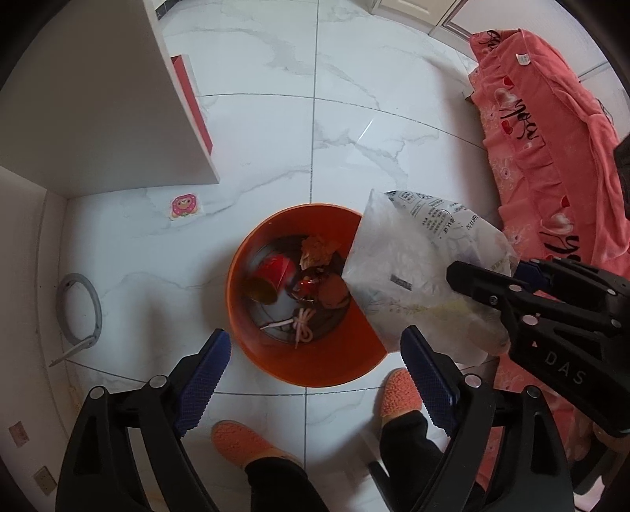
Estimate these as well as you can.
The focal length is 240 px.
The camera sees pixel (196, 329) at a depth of 48.9 cm.
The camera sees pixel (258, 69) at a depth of 53.9 cm.
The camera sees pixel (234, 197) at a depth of 51.7 cm.
